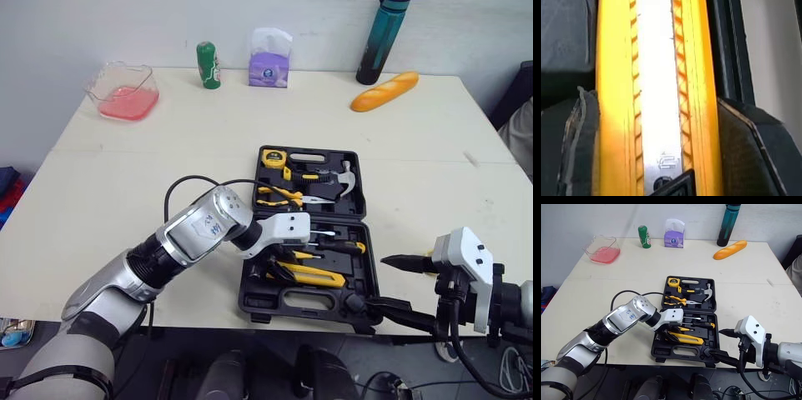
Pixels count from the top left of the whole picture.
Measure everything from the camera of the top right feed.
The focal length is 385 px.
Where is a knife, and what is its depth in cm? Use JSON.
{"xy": [652, 58], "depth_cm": 10.0}
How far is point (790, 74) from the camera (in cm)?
13.6
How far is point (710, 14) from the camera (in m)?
0.13
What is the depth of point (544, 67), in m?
0.11
